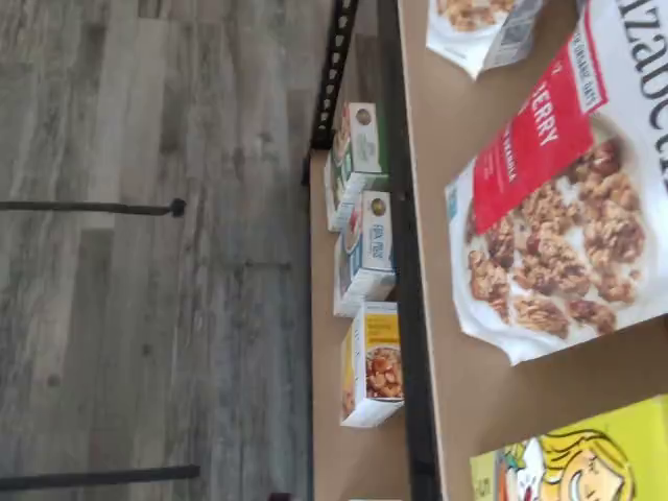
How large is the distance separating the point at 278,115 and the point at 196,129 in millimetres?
168

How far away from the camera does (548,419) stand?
0.35m

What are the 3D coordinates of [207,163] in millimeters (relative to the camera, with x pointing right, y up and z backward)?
(-265, 192, -1230)

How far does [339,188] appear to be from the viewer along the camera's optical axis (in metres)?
1.01

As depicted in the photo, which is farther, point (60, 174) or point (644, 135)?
point (60, 174)

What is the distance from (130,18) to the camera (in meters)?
1.35

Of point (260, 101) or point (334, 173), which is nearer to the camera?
point (334, 173)

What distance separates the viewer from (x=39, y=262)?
1102mm

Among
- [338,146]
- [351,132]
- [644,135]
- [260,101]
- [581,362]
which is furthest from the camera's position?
[260,101]

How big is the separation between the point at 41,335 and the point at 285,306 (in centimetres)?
40.6

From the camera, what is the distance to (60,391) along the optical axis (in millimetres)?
1014

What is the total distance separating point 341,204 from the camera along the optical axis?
1009 mm

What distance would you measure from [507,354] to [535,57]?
0.720 ft

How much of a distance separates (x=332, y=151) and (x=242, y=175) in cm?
23.6

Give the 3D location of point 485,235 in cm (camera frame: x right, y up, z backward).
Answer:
(7.5, 1.4, -32.9)

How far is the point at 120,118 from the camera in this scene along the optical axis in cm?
124.6

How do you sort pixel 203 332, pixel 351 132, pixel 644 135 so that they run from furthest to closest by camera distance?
pixel 203 332, pixel 351 132, pixel 644 135

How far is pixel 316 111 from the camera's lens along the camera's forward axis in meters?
1.08

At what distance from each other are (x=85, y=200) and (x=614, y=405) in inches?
40.90

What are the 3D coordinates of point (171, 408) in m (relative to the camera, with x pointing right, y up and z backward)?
(-0.278, -0.238, -1.026)

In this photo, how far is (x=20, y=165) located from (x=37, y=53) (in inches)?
10.53

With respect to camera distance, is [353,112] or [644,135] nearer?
[644,135]

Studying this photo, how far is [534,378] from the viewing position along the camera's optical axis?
35.4 centimetres
